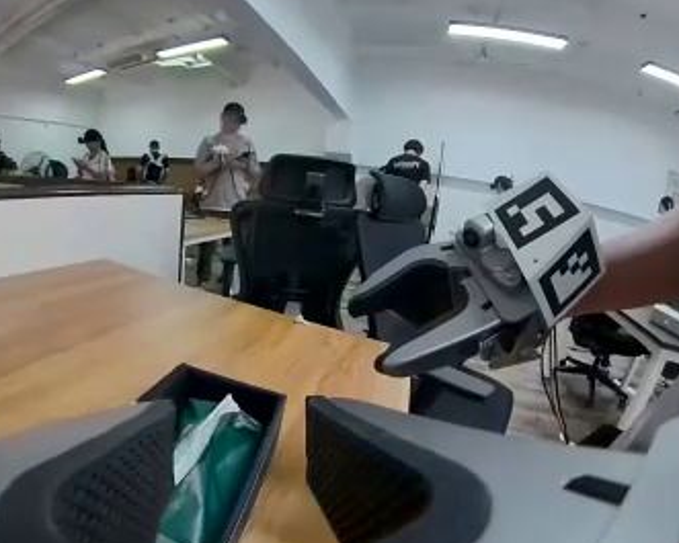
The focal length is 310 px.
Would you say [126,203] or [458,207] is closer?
[126,203]

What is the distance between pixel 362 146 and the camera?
14.140 feet

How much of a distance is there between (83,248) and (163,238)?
1.325ft

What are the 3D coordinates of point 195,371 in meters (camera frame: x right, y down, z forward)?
(-0.156, 0.119, 0.318)

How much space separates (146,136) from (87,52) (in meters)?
1.950

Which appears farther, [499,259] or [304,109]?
[304,109]

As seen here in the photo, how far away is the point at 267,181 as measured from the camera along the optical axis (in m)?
1.026

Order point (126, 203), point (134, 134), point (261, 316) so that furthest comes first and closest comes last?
1. point (134, 134)
2. point (126, 203)
3. point (261, 316)

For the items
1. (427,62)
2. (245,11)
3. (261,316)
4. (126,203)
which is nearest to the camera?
(261,316)

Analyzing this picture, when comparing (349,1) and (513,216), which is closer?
(513,216)

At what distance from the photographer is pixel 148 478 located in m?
0.081

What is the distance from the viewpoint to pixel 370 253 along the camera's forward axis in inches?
39.89

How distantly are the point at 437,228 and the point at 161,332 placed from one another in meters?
4.169

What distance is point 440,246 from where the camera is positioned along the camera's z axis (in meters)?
0.307

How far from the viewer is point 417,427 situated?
0.095 m

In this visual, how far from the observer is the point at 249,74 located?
4254 mm

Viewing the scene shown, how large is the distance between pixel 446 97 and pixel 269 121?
8.509ft

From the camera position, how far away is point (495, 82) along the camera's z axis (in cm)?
386.7

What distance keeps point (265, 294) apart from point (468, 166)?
388.4 centimetres

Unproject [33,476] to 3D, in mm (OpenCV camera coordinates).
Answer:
(-62, 50, 40)

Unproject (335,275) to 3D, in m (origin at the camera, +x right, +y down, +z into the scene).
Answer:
(-0.014, 0.016, 1.209)

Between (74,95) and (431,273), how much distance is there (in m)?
7.570

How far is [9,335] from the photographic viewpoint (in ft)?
1.157
